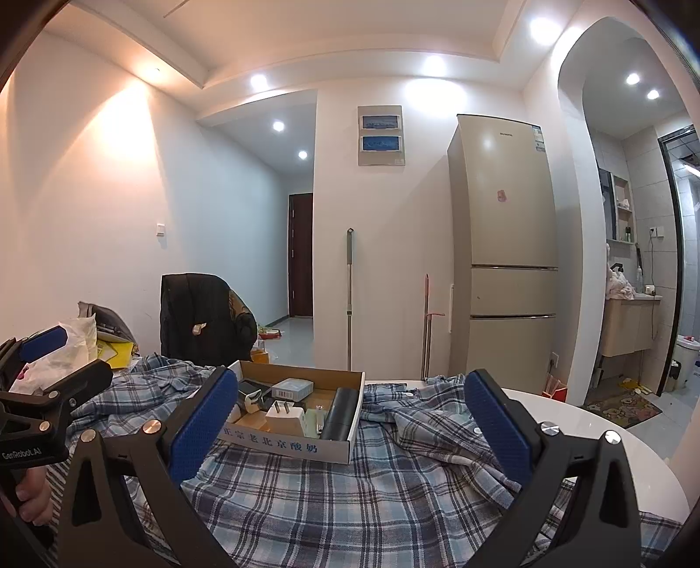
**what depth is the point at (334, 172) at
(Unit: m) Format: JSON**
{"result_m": 1.7}

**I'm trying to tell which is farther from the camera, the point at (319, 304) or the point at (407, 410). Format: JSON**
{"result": "point at (319, 304)"}

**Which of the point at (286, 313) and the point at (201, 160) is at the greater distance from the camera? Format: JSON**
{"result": "point at (286, 313)"}

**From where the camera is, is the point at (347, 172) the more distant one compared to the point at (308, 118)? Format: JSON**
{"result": false}

